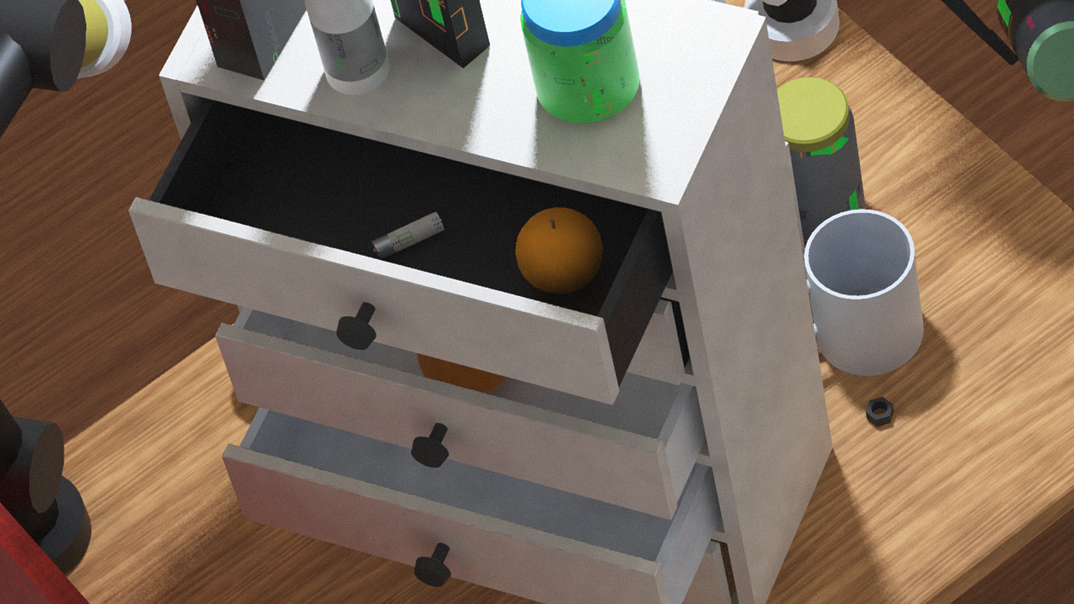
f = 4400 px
- please estimate depth for the battery seen at (407, 236)
Reply in plain English.
- Estimated at 306 cm.
- please estimate depth for the jar seen at (821, 150)
Reply in plain English.
- Estimated at 345 cm.
- please estimate depth for the mug seen at (864, 292)
Reply in plain English.
- Estimated at 352 cm.
